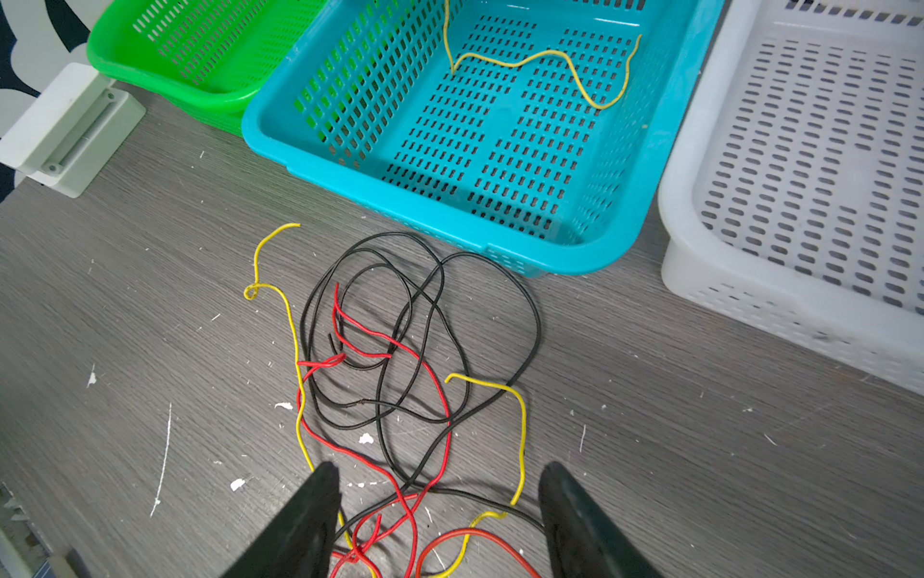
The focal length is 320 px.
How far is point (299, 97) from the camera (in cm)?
24.5
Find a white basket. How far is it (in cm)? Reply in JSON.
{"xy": [790, 199], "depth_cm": 23.8}
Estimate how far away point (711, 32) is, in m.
0.17
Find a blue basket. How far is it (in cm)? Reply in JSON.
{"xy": [482, 155], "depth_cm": 29.9}
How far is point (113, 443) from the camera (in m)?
0.28
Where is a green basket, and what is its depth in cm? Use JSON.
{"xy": [200, 51], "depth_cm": 38.8}
